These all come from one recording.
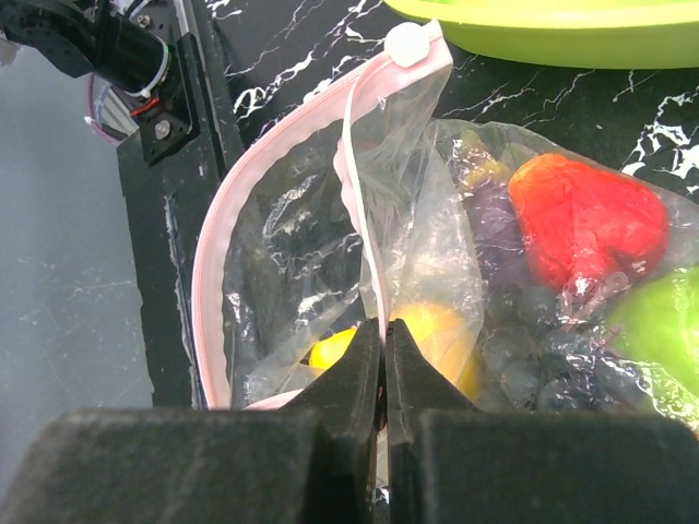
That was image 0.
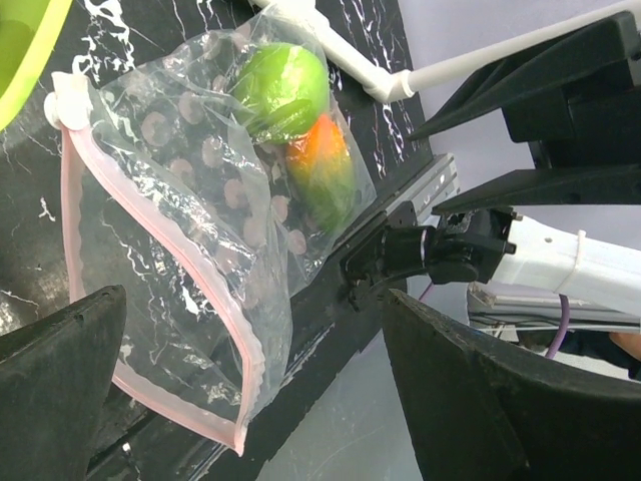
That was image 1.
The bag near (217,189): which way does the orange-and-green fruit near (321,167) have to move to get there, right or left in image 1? Left.
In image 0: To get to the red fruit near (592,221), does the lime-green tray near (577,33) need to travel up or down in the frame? Down.
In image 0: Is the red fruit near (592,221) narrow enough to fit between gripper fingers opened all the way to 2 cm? No.
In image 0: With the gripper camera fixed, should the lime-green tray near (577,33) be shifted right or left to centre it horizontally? Left.
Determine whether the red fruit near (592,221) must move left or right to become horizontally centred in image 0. Left.
